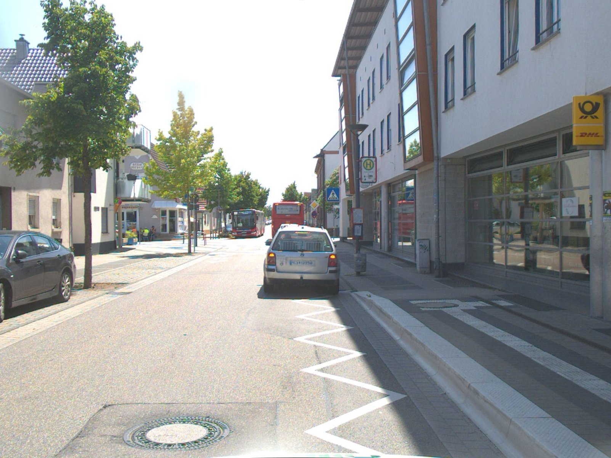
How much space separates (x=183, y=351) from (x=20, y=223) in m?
17.7

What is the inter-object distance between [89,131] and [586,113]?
36.7 ft

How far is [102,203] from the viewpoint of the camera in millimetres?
33252

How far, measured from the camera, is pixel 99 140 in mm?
16492

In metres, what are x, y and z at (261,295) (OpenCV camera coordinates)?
(-0.96, 1.36, 13.27)

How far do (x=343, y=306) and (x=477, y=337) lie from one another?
4371 mm

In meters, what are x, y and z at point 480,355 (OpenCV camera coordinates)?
(1.80, 1.25, 6.37)

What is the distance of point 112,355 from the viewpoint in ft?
23.6

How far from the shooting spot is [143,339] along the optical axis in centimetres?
830

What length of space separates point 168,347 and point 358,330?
109 inches

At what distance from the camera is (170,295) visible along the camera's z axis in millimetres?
13284

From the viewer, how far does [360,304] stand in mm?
11935

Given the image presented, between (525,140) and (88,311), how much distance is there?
9.65m

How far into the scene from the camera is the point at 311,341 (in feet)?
26.4

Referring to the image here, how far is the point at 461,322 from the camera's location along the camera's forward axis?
28.0ft

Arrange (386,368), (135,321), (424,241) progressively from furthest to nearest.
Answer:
(424,241), (135,321), (386,368)

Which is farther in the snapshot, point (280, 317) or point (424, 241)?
point (424, 241)

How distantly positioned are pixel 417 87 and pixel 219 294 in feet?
27.4

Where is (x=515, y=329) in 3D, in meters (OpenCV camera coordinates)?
(2.68, 1.22, 7.91)

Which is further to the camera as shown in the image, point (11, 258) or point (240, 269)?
point (240, 269)

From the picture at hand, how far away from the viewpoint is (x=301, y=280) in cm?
1301

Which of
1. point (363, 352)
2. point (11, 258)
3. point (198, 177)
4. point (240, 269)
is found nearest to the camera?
point (363, 352)

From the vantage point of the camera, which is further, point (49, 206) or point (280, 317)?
point (49, 206)
